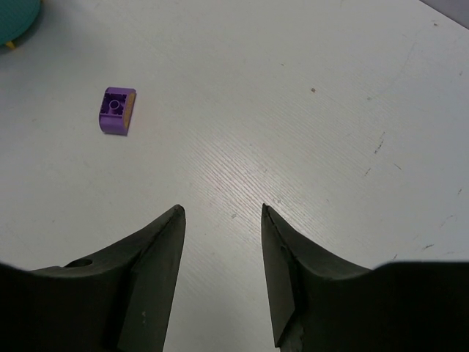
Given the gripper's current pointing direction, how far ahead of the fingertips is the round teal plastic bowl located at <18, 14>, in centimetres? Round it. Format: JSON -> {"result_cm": 33}
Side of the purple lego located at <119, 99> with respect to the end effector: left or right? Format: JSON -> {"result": "left"}
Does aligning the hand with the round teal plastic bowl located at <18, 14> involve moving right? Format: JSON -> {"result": false}
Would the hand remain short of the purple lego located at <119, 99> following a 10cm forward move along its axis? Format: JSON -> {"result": true}
